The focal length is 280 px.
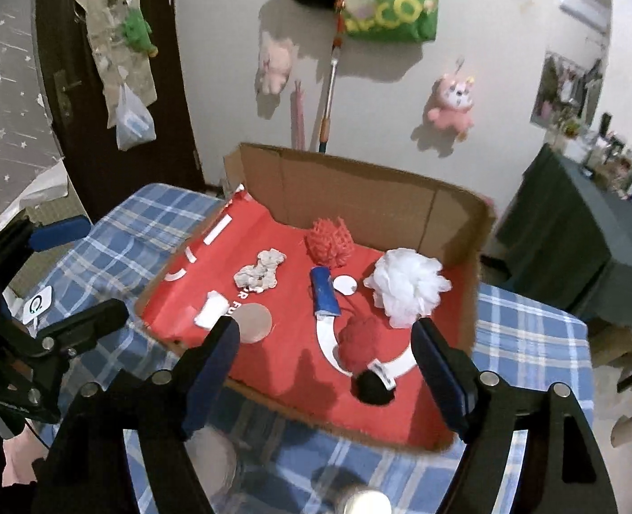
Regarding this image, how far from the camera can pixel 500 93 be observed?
748 mm

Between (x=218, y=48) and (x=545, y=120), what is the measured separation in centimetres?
154.9

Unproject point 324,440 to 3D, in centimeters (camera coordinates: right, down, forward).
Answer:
(0.7, 18.4, 23.5)

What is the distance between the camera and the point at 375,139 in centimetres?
113.6

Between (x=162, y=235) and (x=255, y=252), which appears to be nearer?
(x=255, y=252)

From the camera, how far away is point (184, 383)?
0.236 feet

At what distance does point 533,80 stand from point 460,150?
1.531 ft

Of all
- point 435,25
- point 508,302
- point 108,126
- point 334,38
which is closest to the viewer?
point 508,302

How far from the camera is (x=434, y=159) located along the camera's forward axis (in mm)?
1083

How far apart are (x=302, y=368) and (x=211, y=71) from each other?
1519 millimetres

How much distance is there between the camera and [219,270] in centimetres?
37.1

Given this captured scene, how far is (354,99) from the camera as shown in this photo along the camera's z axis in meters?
1.04

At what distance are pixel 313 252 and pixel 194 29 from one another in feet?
4.87

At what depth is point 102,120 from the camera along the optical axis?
2.910ft

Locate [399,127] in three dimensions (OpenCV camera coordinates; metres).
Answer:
(0.353, -0.548, 1.050)

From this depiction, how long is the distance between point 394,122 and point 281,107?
0.55 metres

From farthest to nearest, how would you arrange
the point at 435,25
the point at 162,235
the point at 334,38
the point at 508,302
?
the point at 334,38 > the point at 435,25 > the point at 162,235 > the point at 508,302

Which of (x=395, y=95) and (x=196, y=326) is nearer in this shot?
(x=196, y=326)

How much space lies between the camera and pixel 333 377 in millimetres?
285

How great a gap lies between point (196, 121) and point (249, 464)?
1.74m

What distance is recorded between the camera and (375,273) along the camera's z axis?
1.061ft

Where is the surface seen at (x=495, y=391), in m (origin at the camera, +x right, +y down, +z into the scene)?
(0.055, 0.042, 0.065)

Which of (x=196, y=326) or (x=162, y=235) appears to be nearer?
(x=196, y=326)
